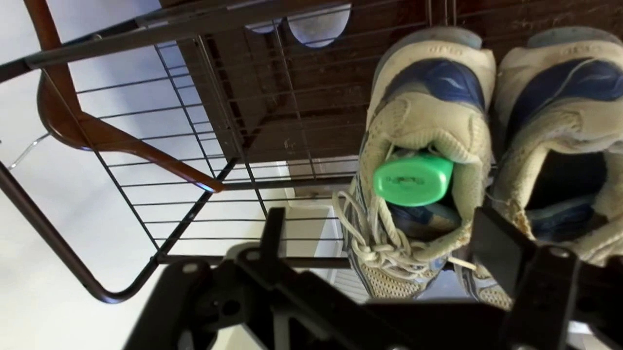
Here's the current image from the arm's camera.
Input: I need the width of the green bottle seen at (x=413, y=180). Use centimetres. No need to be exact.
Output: 3 cm, roughly.
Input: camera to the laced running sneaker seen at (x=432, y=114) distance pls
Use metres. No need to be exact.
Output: Close to 0.19 m.
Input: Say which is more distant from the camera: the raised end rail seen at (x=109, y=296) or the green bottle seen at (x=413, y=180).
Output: The raised end rail.
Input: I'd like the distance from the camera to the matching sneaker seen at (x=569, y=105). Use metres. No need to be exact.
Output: The matching sneaker seen at (x=569, y=105) sits about 0.19 m away.
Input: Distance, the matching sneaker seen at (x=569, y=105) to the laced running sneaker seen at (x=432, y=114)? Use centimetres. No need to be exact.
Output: It's about 7 cm.
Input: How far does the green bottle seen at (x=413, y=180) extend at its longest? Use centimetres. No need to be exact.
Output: Best guess, 4 cm.
